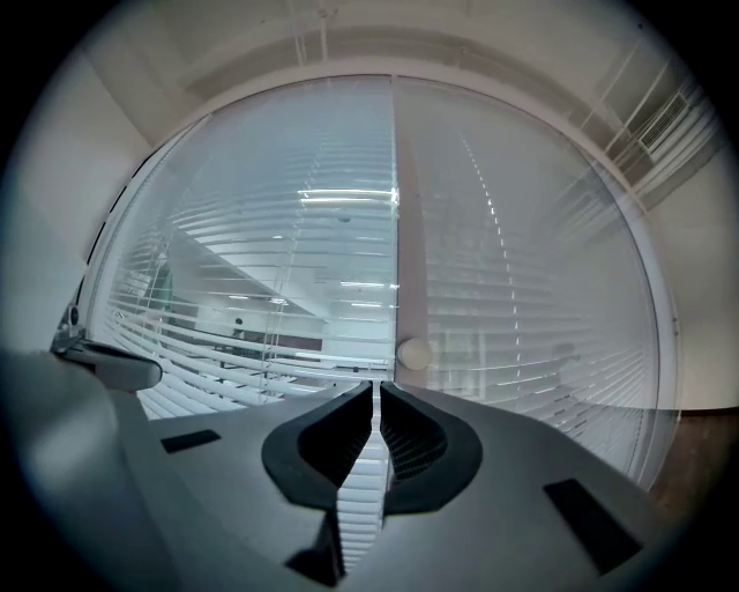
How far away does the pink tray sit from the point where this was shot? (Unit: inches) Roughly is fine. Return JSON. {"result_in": null}
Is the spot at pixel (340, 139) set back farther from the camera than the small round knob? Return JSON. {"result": true}
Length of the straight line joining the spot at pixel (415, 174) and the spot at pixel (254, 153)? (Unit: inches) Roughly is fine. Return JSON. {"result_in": 16}
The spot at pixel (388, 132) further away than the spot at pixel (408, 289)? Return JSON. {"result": true}
